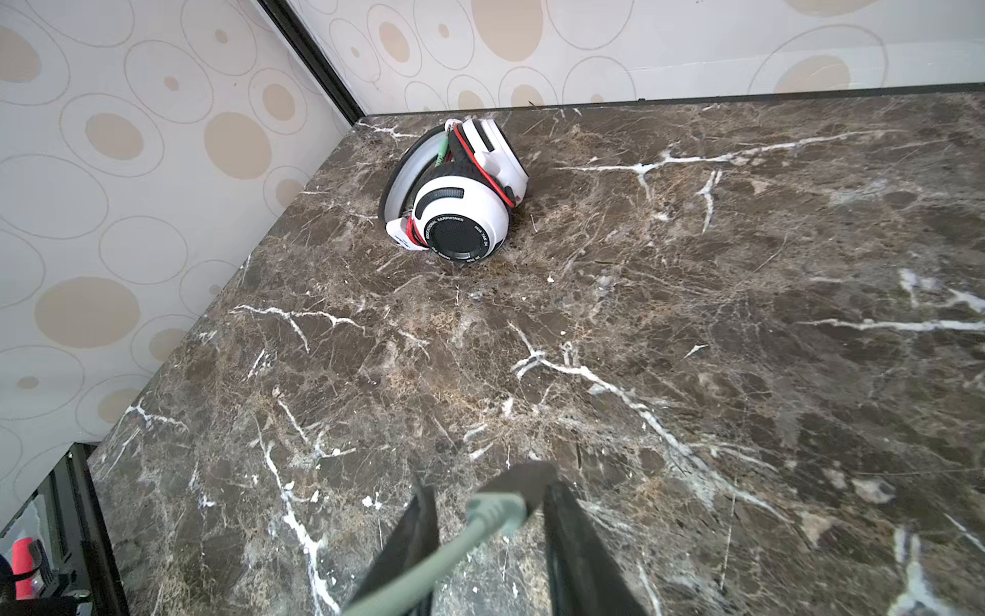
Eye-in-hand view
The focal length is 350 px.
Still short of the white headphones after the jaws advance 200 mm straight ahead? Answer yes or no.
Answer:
yes
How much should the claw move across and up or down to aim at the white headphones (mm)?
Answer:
38 to the left and 20 up
